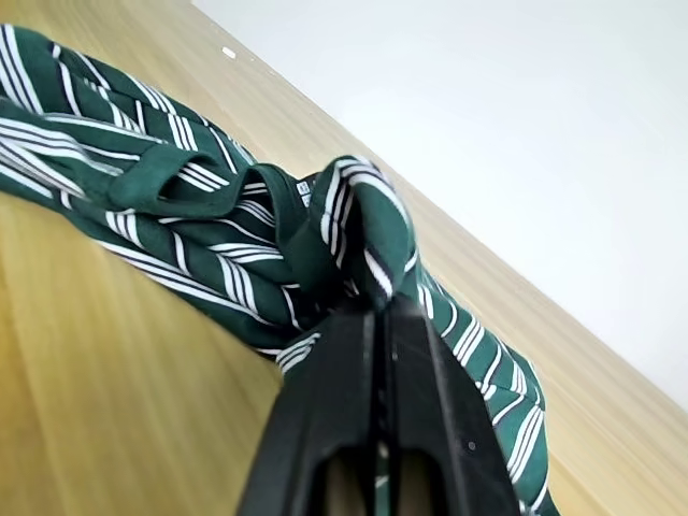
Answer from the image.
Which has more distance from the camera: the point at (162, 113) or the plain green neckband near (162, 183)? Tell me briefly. The point at (162, 113) lies farther out.
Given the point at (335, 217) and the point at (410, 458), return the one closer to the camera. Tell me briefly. The point at (410, 458) is in front.
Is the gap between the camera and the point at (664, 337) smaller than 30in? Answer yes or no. Yes
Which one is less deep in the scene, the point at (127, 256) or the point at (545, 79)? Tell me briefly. Looks like the point at (127, 256).
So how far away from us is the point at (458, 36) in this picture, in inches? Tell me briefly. Maybe 22.0in.
